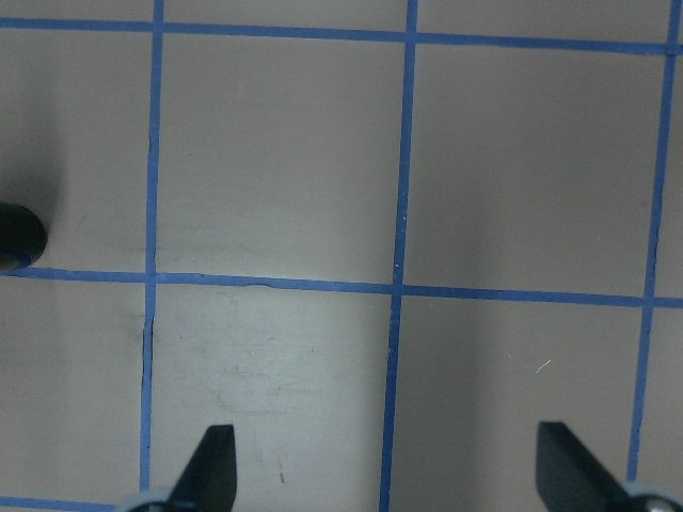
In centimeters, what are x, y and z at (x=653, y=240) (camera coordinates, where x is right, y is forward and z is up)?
(29.3, 47.0, 1.4)

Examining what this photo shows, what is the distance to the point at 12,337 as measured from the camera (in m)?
0.49

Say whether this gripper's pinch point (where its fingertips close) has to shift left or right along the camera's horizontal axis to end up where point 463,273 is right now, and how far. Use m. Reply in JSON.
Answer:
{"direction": "right", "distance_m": 0.101}

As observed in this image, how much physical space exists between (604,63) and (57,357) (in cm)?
60.1

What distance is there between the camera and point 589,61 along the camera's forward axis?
1.514ft

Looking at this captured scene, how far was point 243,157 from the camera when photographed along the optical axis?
1.555 feet

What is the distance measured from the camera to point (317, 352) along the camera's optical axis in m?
0.48

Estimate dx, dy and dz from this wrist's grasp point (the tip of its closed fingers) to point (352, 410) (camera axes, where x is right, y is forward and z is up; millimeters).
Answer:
(-6, 325, -94)

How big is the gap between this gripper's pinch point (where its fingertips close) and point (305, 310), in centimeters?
32.5

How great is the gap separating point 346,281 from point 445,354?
0.395 ft

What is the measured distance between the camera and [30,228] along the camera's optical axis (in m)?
0.46

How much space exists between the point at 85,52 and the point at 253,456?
0.42m

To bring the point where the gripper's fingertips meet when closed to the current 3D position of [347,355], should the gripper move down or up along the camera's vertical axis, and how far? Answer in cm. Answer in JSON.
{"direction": "down", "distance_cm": 4.0}

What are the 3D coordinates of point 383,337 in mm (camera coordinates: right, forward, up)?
(36, 481, -80)

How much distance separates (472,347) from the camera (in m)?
0.48

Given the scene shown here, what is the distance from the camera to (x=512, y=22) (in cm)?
46.1

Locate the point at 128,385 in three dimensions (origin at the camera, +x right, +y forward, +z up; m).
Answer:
(-0.216, 0.489, -0.130)

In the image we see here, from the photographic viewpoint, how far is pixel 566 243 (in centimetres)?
47.2

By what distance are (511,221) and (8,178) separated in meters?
0.49

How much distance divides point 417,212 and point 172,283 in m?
0.25

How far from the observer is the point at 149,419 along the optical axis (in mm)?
491

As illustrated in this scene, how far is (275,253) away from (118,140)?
186mm
